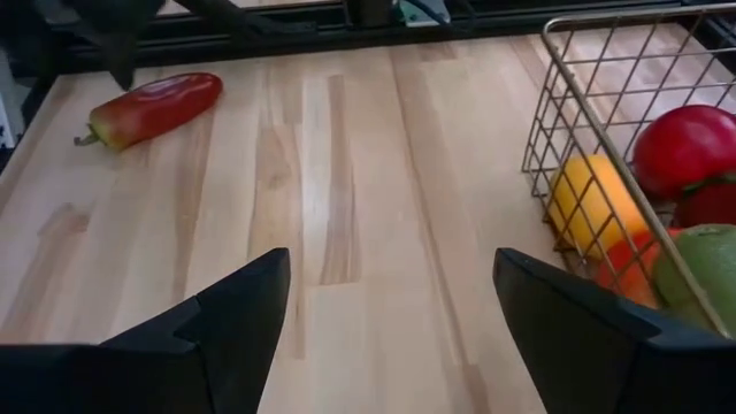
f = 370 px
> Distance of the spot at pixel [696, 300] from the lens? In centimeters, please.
~13.8 centimeters
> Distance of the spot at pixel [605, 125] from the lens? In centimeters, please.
~33.4 centimeters
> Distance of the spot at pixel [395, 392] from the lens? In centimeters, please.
~23.0 centimeters
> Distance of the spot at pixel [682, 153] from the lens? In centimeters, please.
~25.9 centimeters
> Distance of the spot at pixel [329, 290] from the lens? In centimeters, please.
~26.8 centimeters
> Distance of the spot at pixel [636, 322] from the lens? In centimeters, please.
~6.5 centimeters
